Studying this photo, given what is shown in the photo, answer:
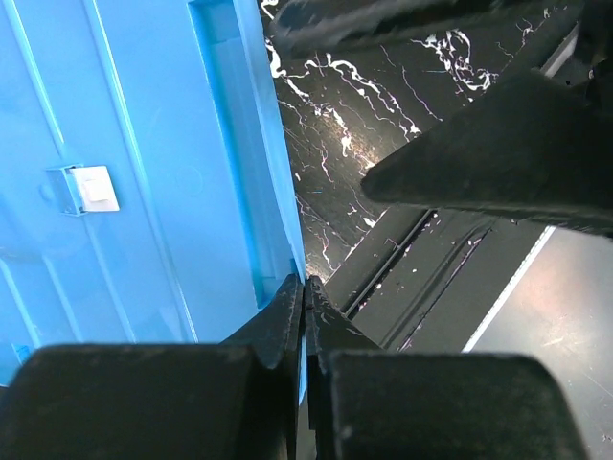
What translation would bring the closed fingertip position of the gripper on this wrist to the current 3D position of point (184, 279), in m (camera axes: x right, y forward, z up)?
(-0.052, 0.012, -0.001)

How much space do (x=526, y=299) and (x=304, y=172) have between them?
0.966ft

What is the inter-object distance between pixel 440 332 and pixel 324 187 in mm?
195

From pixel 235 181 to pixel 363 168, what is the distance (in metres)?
0.256

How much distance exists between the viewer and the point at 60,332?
187mm

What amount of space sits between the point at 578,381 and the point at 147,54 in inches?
21.27

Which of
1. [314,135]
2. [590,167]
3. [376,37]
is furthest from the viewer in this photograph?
[314,135]

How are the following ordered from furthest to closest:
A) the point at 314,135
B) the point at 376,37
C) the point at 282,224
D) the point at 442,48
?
the point at 442,48, the point at 314,135, the point at 282,224, the point at 376,37

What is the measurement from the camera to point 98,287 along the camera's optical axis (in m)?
0.175

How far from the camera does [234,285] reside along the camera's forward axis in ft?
0.506

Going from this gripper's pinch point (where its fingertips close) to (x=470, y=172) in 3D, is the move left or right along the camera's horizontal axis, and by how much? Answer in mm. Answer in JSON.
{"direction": "right", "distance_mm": 57}

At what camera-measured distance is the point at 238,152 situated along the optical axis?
143 mm

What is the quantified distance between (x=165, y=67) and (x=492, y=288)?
0.394 meters

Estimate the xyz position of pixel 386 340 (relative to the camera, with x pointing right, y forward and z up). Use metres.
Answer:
(0.080, 0.378, -0.109)

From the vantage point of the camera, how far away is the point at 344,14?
0.240 ft

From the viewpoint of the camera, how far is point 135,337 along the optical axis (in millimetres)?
177

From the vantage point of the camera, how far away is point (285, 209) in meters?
0.133

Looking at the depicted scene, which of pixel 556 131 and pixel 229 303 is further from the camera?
pixel 229 303

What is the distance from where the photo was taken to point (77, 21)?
148 mm

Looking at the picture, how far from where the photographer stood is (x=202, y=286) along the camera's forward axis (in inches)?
6.27

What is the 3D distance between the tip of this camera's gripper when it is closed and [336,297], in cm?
23.1

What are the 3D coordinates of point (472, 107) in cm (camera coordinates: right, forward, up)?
(6.0, 13.5, 4.6)

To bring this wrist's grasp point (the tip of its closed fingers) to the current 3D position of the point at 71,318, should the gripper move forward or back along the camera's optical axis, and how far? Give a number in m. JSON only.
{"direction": "forward", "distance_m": 0.035}

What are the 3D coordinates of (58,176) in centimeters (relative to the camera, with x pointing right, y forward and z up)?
(-10.9, 16.2, 2.5)

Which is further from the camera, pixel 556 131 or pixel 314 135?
pixel 314 135

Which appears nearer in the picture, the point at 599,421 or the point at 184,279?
the point at 184,279

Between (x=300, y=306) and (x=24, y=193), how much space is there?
0.151 meters
